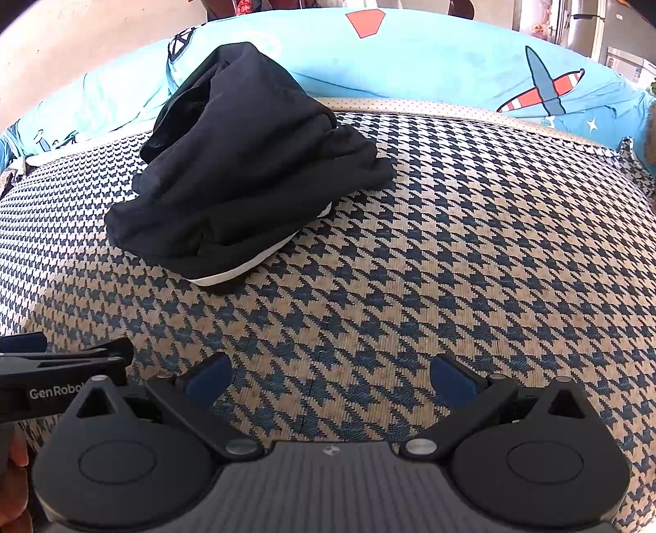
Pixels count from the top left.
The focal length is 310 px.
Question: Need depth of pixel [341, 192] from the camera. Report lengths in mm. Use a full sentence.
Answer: Pixel [341, 192] appears at a camera distance of 222 millimeters.

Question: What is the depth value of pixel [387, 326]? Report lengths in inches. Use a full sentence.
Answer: Relative to the camera, pixel [387, 326] sits at a depth of 7.3 inches.

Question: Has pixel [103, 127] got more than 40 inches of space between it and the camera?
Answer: No.

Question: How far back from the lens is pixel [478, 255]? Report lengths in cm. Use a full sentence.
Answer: Pixel [478, 255] has a depth from the camera of 21.5 centimeters.

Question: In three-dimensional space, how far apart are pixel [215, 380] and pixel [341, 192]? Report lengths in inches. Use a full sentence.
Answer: The actual distance between pixel [215, 380] and pixel [341, 192] is close to 6.5 inches.

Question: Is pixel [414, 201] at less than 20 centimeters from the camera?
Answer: No.

